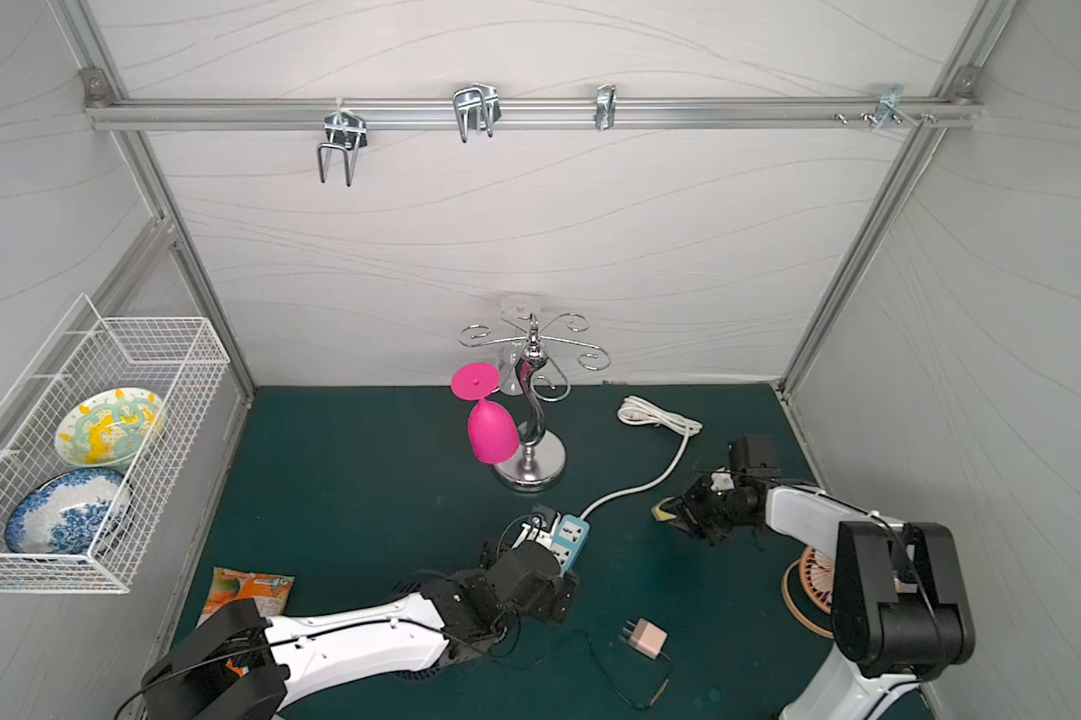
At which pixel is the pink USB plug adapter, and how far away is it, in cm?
(645, 634), 86.6 cm
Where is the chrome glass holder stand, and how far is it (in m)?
(538, 461), 1.120 m
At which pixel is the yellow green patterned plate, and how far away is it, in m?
(108, 428), 0.717 m
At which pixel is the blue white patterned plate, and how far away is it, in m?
(63, 514), 0.635 m
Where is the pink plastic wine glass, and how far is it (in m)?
(493, 433), 0.933 m
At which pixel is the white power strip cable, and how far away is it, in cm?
(632, 410), 115.9 cm
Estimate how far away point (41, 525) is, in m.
0.620
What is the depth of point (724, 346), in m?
1.204
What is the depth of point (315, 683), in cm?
47.7
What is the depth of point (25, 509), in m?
0.606
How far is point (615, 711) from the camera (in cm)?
81.6
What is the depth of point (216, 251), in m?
1.011
